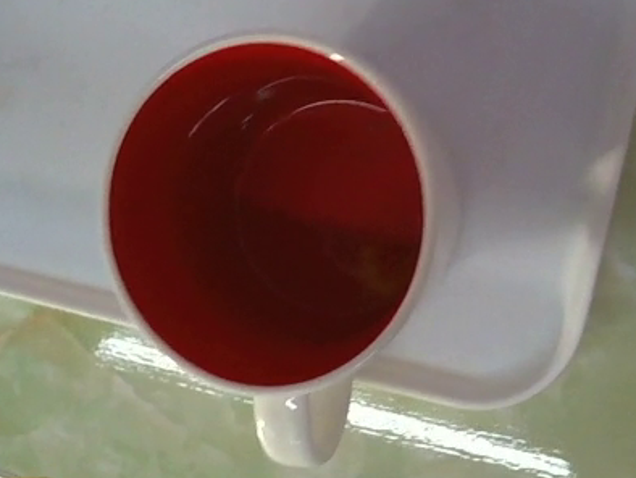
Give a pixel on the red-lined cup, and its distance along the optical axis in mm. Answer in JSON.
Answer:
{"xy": [268, 213], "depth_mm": 224}

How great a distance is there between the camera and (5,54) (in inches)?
10.19

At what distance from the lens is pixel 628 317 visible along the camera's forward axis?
0.662 ft

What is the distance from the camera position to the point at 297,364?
162 millimetres

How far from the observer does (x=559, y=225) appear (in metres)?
0.202

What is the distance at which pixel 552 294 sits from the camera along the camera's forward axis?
0.204 metres

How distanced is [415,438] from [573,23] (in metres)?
0.151

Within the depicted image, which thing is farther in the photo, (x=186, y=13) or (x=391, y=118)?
(x=186, y=13)

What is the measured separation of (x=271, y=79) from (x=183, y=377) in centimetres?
12.7

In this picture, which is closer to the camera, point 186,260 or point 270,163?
point 186,260

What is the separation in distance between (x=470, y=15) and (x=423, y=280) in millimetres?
111

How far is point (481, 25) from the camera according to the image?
205 millimetres

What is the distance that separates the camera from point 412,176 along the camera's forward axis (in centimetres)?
21.0

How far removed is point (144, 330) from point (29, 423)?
15.0 cm

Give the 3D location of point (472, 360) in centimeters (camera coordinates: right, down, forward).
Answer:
(5.3, 4.2, 21.3)

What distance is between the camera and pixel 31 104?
257 millimetres

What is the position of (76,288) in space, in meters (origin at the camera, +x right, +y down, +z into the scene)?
(-0.097, 0.020, 0.257)

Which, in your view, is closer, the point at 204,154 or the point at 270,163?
the point at 204,154
